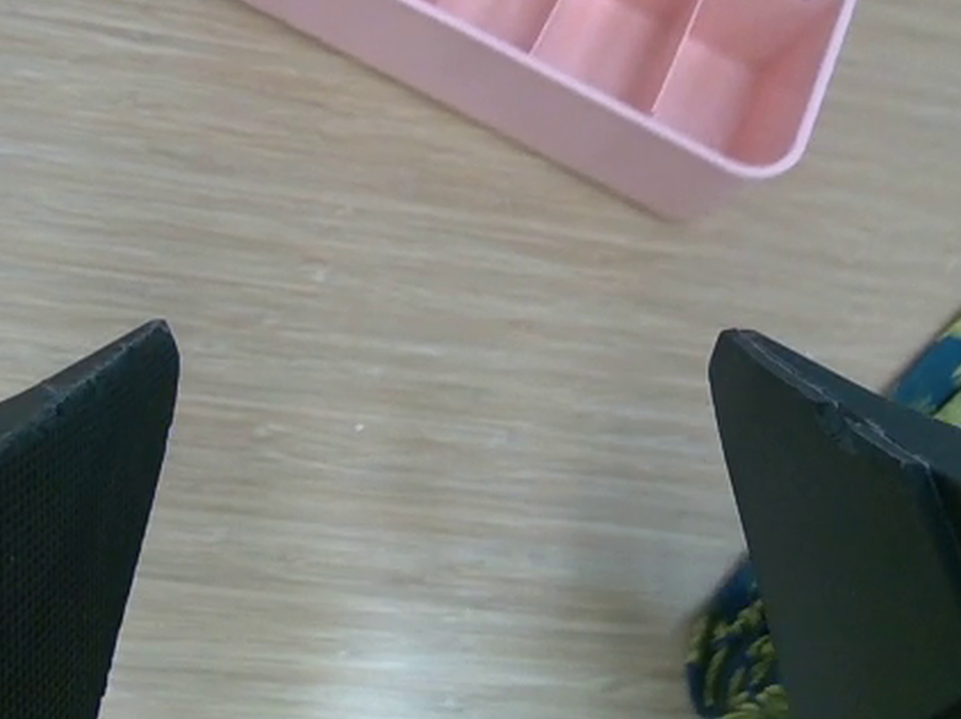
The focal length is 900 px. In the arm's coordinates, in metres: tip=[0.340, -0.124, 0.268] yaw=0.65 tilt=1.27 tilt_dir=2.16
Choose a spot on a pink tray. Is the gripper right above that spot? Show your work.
Pink tray: pixel (613, 42)
Spot straight below the gripper: (347, 509)
Gap right in the image ≈ 0.130 m
Gap up in the image ≈ 0.242 m
Image right, in the arm's axes = (cos(yaw), sin(yaw)) = (cos(0.65), sin(0.65)) = (0.796, 0.605)
Image up, in the arm's axes = (-sin(yaw), cos(yaw)) = (-0.605, 0.796)
Move = gap right × image right + gap up × image up = 0.130 × (0.796, 0.605) + 0.242 × (-0.605, 0.796) = (-0.043, 0.271) m
New position = tip + move = (0.340, -0.124) + (-0.043, 0.271) = (0.297, 0.147) m
Distance to move = √((-0.043)² + 0.271²) = 0.274 m
Lined up (within 0.02 m)? 0.274 ≥ 0.02, so no
